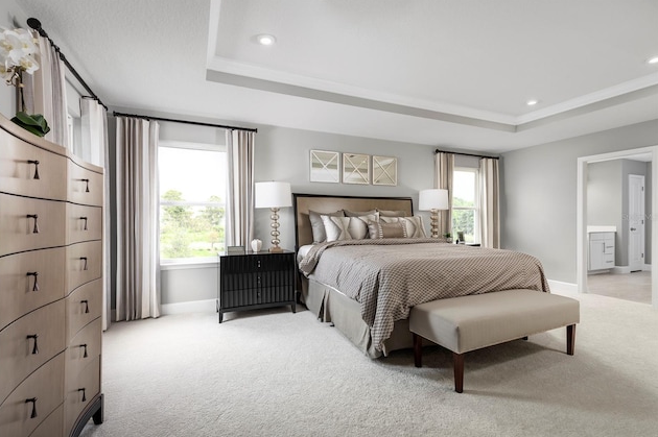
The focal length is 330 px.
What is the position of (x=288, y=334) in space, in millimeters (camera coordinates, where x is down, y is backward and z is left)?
(1103, -3142, 384)

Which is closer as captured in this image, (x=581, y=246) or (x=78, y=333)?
(x=78, y=333)

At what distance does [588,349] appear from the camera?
2.74m

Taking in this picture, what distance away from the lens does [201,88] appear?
3.13m

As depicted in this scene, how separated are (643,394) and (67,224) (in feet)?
10.8

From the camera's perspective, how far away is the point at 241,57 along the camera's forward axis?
2.93 metres

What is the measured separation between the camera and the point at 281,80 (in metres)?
3.25

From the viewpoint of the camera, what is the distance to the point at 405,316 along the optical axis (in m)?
2.39

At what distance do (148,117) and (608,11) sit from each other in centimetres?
418

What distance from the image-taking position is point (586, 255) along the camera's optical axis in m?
4.91

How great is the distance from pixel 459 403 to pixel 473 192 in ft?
15.5

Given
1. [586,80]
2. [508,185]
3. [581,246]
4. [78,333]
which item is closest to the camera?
[78,333]

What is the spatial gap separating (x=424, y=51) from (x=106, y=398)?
3.45 m

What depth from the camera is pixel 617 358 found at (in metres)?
2.58

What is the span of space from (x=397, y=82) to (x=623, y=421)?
3159 millimetres

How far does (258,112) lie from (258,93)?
0.55 metres

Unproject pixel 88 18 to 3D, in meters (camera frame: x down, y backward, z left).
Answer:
(-1.23, -2.01, 1.48)

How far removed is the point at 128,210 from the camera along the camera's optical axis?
11.6 ft

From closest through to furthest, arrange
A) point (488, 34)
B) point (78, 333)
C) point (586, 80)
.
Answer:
1. point (78, 333)
2. point (488, 34)
3. point (586, 80)

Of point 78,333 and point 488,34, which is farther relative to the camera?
point 488,34

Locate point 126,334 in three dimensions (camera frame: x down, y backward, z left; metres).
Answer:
(1.11, -3.14, 1.93)

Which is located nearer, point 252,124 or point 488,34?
point 488,34

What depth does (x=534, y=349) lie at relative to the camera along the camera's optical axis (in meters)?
2.75
